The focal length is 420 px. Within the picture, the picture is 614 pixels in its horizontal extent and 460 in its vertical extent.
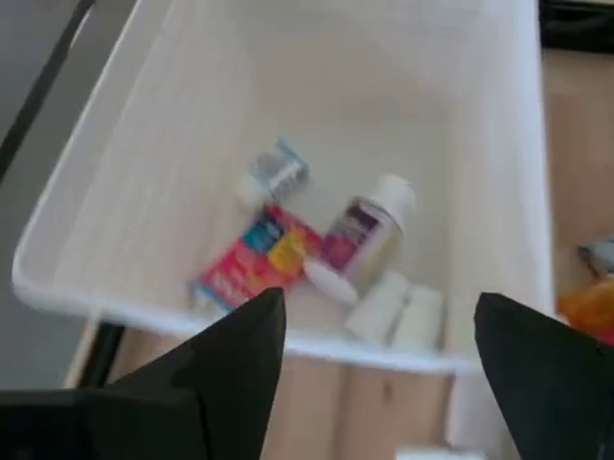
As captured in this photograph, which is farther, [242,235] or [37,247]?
[242,235]

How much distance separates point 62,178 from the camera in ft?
0.870

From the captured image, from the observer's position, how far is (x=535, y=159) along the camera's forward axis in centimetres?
24.6

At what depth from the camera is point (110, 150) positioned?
306mm

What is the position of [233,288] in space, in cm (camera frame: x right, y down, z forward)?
(-7.2, 5.8, 41.7)

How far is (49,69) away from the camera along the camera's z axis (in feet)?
6.559

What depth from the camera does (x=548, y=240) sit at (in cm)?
21.9

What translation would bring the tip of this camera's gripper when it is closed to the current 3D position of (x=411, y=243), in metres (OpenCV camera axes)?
(0.097, -0.005, 0.345)

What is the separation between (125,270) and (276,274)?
142 mm

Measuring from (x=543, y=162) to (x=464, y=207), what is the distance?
7.82 inches

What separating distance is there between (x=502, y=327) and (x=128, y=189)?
0.308m

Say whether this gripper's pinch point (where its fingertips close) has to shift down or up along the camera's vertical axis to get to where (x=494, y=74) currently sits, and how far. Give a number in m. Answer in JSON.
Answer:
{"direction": "up", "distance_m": 0.164}

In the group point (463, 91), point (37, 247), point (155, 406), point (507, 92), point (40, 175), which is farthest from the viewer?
point (40, 175)

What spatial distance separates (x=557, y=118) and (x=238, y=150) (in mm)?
408

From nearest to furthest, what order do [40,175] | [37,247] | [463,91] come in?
[37,247] → [463,91] → [40,175]

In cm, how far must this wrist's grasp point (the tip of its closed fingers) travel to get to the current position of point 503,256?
21.6

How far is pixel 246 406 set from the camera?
0.079m

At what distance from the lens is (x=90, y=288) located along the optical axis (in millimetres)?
296

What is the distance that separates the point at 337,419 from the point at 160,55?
360 mm

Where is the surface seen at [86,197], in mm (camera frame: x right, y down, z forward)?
(-146, -22, 288)

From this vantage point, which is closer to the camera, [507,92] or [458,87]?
[507,92]

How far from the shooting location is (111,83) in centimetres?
30.0

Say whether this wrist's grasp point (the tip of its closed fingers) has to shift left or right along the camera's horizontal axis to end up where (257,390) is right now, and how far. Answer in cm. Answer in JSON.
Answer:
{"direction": "left", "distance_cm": 3.0}

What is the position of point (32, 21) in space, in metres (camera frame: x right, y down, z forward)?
(-1.277, -0.978, 2.047)

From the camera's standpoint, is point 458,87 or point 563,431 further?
point 458,87

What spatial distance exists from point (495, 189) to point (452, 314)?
5.84 inches

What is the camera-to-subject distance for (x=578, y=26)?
53.8cm
